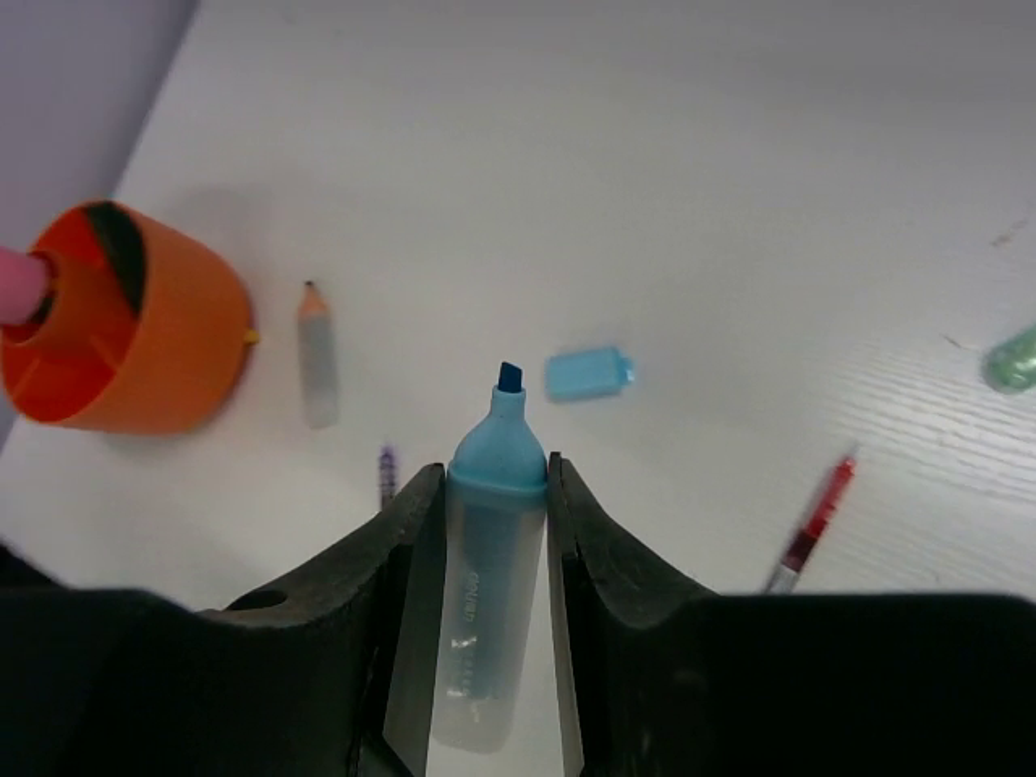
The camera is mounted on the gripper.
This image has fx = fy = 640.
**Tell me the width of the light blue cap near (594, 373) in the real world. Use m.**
0.025 m

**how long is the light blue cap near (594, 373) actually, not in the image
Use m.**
0.047 m

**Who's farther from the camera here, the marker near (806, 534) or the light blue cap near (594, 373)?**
the light blue cap

